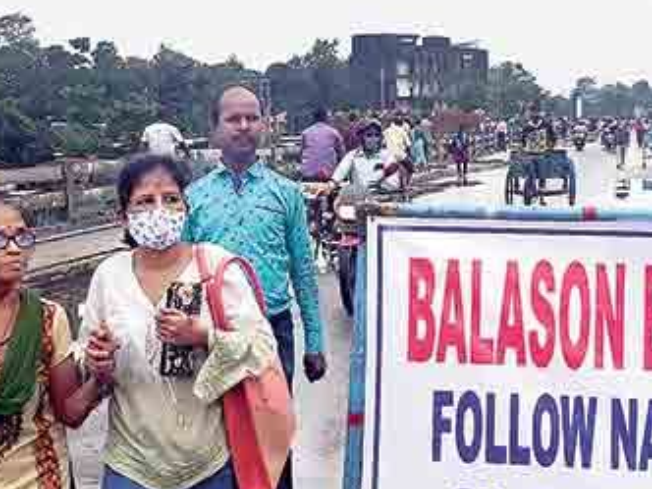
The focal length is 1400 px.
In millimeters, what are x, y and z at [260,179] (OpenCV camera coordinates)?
(-249, -248, 5383)

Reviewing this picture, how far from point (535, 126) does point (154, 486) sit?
18.9m

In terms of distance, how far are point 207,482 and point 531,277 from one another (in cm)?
127

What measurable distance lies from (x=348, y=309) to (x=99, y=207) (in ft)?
35.4

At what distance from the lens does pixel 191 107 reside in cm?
6028

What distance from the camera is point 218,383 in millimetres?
3733

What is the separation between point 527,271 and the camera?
14.5 ft

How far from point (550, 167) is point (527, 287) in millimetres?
18134

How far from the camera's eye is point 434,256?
449 cm

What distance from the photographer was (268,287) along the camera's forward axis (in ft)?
17.7

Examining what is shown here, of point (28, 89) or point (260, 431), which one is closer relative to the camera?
point (260, 431)

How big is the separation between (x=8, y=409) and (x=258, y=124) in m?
1.91

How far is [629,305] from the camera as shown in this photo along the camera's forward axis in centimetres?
437

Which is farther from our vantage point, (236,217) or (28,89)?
(28,89)

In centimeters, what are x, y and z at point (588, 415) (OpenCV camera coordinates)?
(83, 54, 438)

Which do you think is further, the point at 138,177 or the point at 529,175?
the point at 529,175

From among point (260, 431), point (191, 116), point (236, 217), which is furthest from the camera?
point (191, 116)

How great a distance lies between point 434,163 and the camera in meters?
47.4

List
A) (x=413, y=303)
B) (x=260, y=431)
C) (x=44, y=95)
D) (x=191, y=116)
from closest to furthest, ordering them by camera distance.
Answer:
(x=260, y=431), (x=413, y=303), (x=44, y=95), (x=191, y=116)

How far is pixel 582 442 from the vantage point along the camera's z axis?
14.4 feet

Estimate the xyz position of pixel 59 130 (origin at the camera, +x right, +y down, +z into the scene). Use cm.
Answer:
(-689, -296, 3699)

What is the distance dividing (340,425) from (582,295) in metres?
4.36

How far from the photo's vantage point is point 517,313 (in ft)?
14.5
